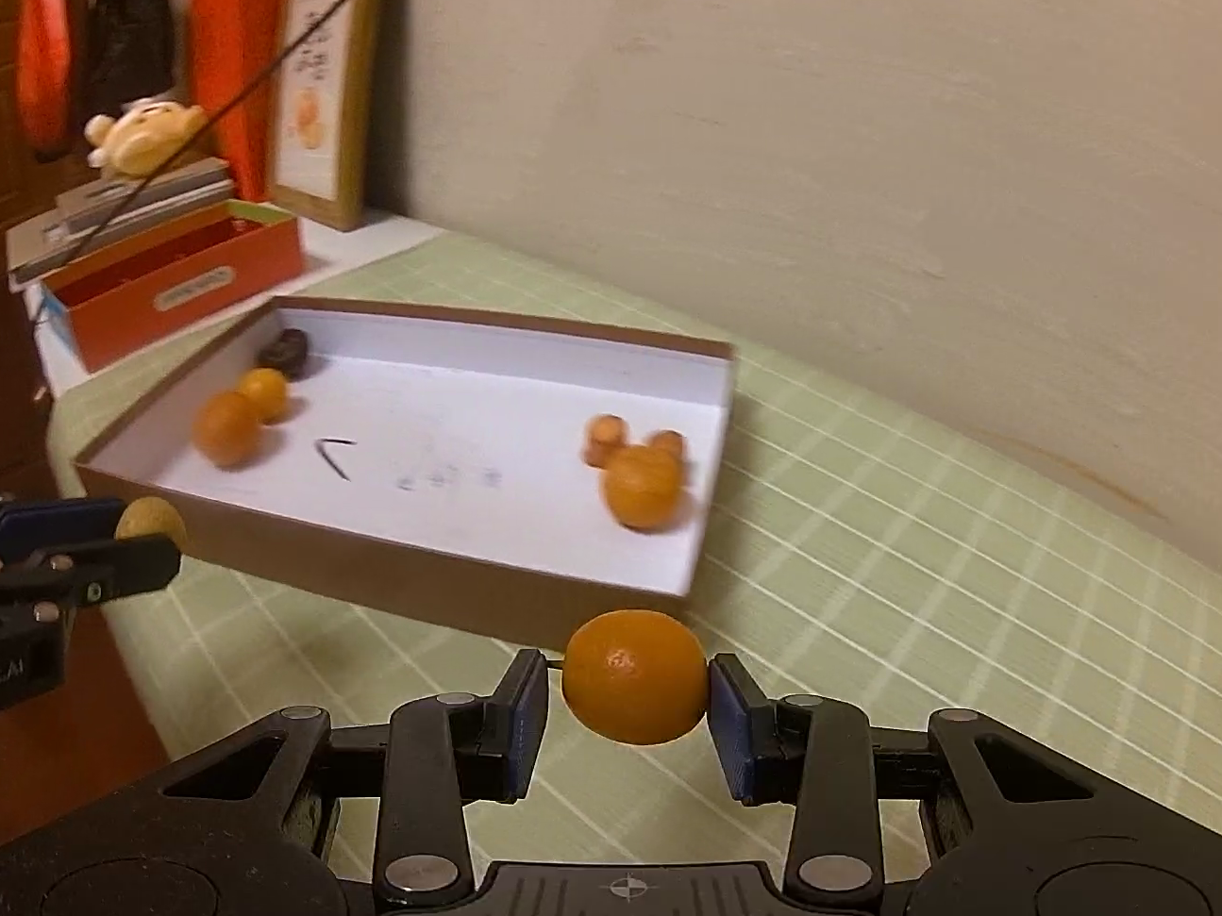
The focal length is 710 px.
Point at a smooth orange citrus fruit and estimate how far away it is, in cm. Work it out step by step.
Location: (631, 667)
Endpoints: (635, 609), (635, 744)
Size in pixels = 744 - 609 = 135 px
Physical size ~ 2.7 cm
Distance from the camera = focal length * physical size / size in pixels = 710 * 2.7 / 135 = 14.2 cm
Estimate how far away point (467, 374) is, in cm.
44.8
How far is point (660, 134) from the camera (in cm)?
49.8
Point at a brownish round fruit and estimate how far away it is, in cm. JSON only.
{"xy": [228, 424], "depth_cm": 34.7}
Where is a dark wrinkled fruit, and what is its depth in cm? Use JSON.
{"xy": [286, 352], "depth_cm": 42.9}
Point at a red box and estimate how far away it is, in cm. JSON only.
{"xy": [134, 292], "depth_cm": 46.1}
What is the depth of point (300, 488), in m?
0.351
